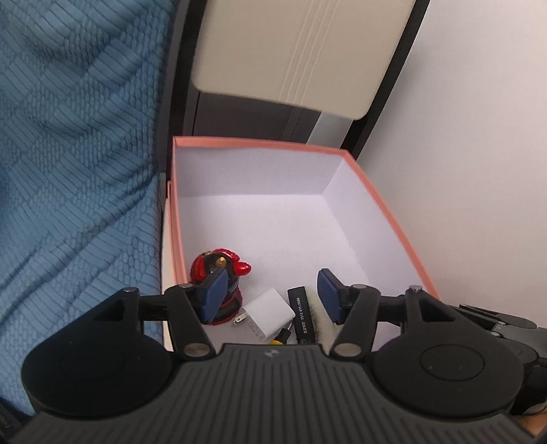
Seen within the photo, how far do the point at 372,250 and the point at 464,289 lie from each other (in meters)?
0.199

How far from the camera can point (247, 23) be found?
0.268m

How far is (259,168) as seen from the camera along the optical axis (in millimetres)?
423

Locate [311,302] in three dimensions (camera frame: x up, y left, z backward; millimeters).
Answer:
(-113, -44, -322)

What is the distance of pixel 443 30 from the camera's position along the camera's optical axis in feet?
1.062

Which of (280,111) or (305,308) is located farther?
(280,111)

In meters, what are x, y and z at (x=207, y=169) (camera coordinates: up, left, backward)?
(0.068, 0.105, -0.371)

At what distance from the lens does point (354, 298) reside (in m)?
0.098

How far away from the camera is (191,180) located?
0.367 meters

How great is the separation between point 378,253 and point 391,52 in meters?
0.336

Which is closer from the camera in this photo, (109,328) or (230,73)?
(109,328)

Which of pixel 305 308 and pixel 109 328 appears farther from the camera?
pixel 305 308

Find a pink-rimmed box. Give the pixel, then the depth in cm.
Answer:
(383,205), 39.8 cm

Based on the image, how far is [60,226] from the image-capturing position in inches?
12.18

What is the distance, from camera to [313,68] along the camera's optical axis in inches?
13.44

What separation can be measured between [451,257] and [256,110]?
667 mm

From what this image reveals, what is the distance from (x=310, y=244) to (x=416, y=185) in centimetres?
24.5

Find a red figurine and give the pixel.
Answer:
(219, 270)

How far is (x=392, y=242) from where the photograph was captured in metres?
0.367
